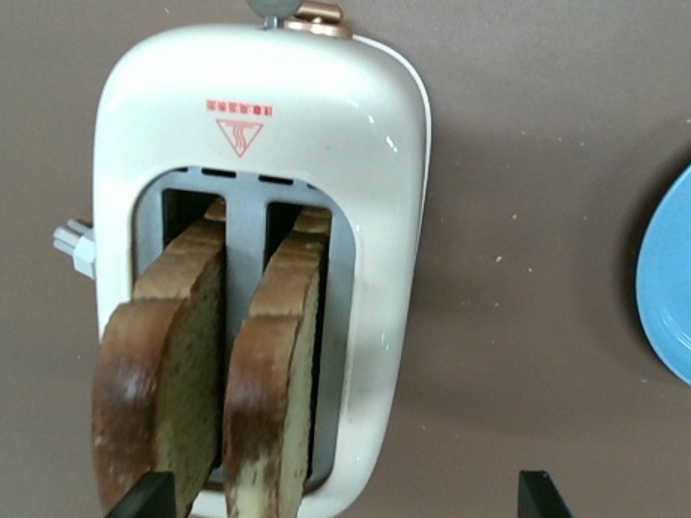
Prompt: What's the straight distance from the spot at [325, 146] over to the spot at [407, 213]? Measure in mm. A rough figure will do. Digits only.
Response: 41

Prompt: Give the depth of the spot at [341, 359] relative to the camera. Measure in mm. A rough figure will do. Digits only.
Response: 242

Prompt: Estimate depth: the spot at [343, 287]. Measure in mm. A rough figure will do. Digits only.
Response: 232

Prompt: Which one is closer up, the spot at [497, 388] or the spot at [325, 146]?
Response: spot at [325, 146]

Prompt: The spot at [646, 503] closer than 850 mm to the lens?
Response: yes

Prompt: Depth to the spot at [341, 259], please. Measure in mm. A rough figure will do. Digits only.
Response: 228

